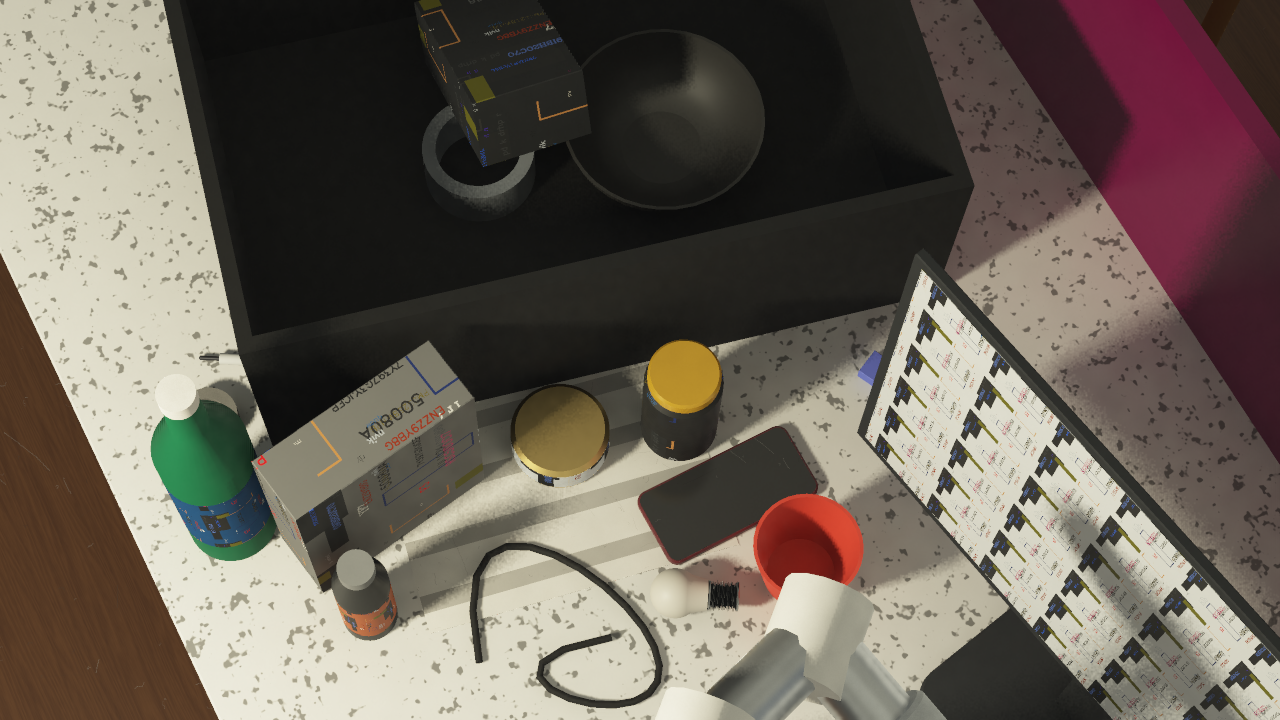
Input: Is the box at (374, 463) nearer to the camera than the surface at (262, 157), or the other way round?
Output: The box at (374, 463) is closer to the camera.
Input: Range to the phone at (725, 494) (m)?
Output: That's 1.98 m.
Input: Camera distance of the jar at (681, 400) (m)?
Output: Roughly 1.88 m.
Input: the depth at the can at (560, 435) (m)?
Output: Maybe 1.97 m.
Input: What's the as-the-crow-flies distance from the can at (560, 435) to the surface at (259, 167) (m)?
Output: Roughly 0.39 m in a straight line.
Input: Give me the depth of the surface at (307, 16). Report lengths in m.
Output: Maybe 2.10 m.
